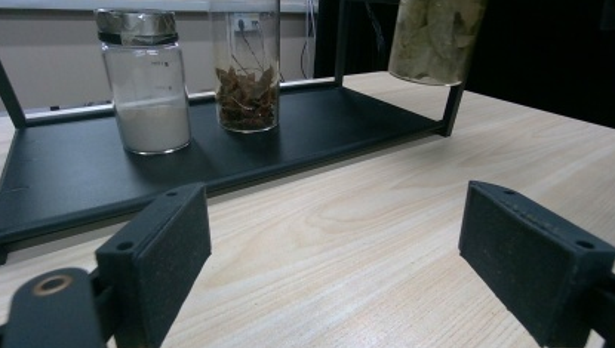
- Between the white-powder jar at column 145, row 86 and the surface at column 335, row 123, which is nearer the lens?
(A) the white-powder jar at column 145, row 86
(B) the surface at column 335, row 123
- A
